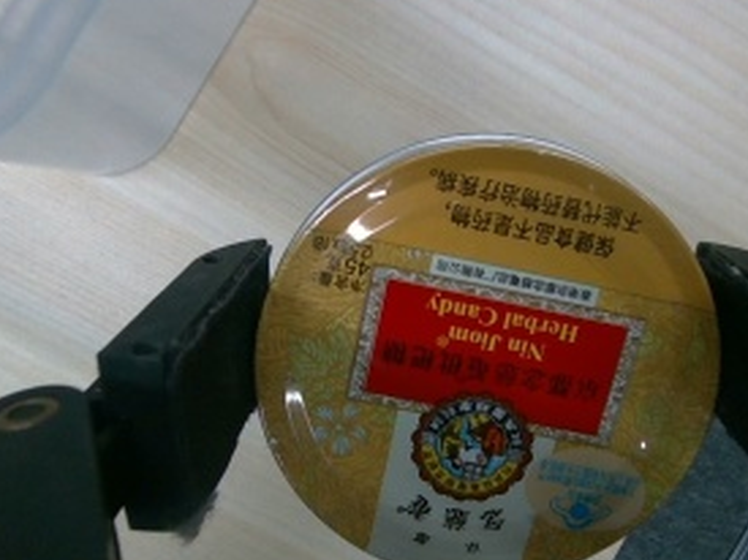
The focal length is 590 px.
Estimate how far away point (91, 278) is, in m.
0.207
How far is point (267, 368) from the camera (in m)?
0.081
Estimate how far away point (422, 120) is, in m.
0.214
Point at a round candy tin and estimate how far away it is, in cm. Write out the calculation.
Pixel: (488, 338)
Opposite edges: (259, 352), (716, 352)
Size in pixels = 716 - 259 = 457 px
Physical size ~ 6.3 cm
Distance from the camera = focal length * physical size / size in pixels = 590 * 6.3 / 457 = 8.1 cm
